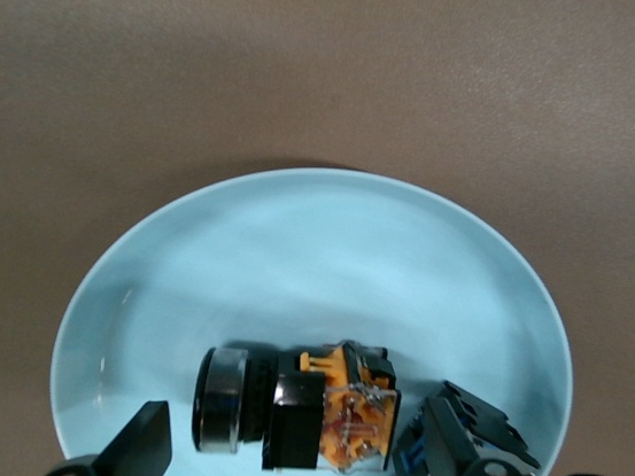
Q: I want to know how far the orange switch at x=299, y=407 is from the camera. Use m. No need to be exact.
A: Somewhere near 0.15 metres.
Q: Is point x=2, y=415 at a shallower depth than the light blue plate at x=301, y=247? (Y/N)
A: N
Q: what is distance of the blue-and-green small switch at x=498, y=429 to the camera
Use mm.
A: Somewhere near 161 millimetres.
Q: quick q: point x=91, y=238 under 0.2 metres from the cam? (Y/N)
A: Y
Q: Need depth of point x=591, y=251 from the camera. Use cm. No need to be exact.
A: Around 16 centimetres.
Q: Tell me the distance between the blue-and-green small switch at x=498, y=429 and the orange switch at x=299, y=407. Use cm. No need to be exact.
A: Approximately 8 centimetres.
